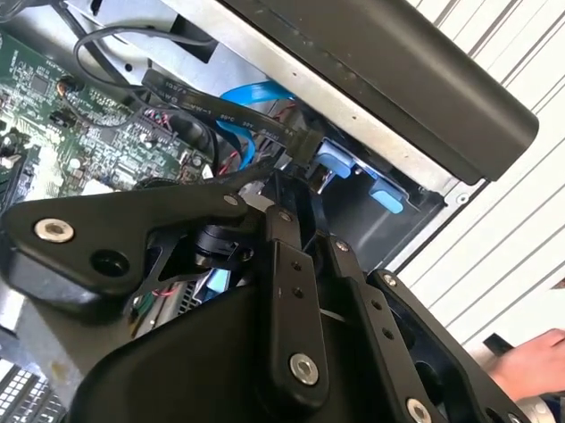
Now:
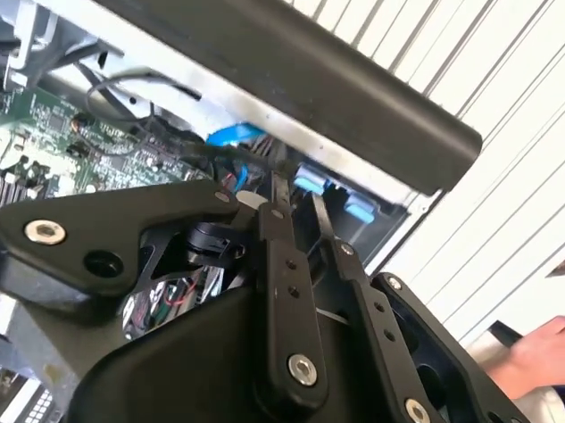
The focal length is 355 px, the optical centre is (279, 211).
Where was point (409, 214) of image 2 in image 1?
[445, 205]
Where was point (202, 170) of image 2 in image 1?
[200, 150]
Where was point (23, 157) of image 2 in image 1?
[0, 122]
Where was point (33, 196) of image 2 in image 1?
[8, 166]
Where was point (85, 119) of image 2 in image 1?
[73, 83]
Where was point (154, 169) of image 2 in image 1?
[148, 145]
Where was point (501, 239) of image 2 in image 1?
[510, 246]
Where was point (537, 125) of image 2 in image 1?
[562, 126]
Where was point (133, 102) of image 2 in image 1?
[129, 69]
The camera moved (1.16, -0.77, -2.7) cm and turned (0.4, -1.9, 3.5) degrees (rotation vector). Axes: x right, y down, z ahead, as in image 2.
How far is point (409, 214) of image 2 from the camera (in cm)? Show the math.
In image 1: (445, 205)
Lens distortion: small
Corrected for the turn = (445, 205) rotated by (-0.4, 1.9, -3.5) degrees = (459, 197)
Disparity in x = 459 - 409 = 50 px
Pixels from centre = 459 - 279 = 180 px
Depth = (focal length * move right - pixels from centre * move ahead) / disparity = (355 * 1.16 - 180 * (-2.7)) / 50 = (411.8 - (-486)) / 50 = 897.8 / 50 = 18.0 cm
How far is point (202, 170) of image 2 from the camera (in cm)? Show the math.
In image 1: (200, 150)
Lens distortion: small
Corrected for the turn = (200, 150) rotated by (-0.4, 1.9, -3.5) degrees = (209, 157)
Disparity in y = 157 - 170 = -13 px
Pixels from centre = 157 - 211 = -54 px
Depth = (focal length * move down - pixels from centre * move ahead) / disparity = (355 * (-0.77) - (-54) * (-2.7)) / (-13) = (-273.35 - 145.8) / (-13) = -419.15 / (-13) = 32.2 cm
